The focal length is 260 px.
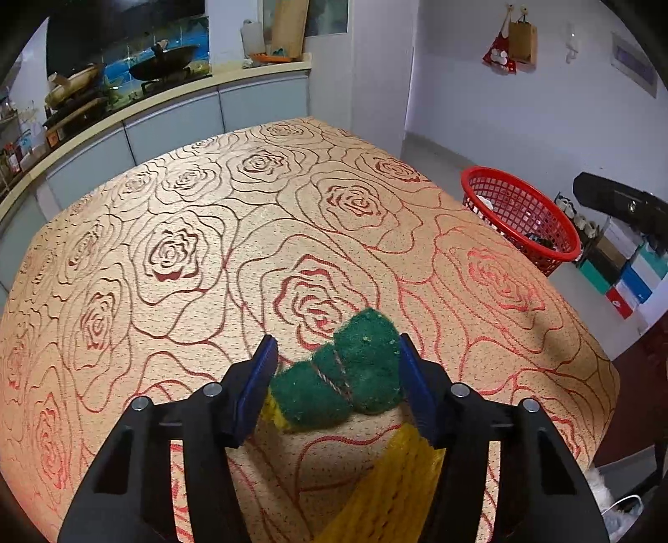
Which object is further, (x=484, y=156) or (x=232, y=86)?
(x=484, y=156)

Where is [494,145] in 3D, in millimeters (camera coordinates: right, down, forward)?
(1233, -1015, 1504)

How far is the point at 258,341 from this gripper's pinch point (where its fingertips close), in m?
0.045

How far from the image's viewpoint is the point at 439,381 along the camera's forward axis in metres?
0.082

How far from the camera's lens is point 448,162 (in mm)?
1882

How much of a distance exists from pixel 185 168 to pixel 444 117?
218.8 cm

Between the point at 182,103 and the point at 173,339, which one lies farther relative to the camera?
the point at 182,103

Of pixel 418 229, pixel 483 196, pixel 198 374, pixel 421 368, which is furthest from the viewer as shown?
pixel 483 196

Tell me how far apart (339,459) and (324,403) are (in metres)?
0.036

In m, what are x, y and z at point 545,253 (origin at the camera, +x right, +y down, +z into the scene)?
(0.233, -0.027, 0.211)

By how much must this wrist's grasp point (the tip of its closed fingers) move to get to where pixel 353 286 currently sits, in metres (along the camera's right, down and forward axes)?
(0.014, -0.029, 0.040)

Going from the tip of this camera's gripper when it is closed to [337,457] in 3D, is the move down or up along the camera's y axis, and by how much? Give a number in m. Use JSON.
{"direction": "down", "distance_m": 0.052}

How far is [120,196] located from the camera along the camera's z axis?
0.868 ft

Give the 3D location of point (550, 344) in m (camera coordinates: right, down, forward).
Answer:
(0.164, 0.050, 0.138)

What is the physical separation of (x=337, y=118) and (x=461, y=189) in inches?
45.47

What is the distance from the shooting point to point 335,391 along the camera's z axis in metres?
0.101

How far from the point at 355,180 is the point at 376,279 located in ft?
0.453

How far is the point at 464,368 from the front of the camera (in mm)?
132

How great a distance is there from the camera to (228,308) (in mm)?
157

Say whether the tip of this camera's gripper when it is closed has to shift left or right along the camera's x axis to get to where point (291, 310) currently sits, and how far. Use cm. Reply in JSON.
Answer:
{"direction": "left", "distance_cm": 2.6}

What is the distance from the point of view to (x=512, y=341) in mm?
142

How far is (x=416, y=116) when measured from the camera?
6.352 feet

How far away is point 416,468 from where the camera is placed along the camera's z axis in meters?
0.093

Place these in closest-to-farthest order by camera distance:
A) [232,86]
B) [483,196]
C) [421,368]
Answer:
[421,368], [483,196], [232,86]

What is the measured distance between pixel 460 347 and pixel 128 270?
268mm

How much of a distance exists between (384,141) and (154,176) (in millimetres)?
929

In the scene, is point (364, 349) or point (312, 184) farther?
point (312, 184)
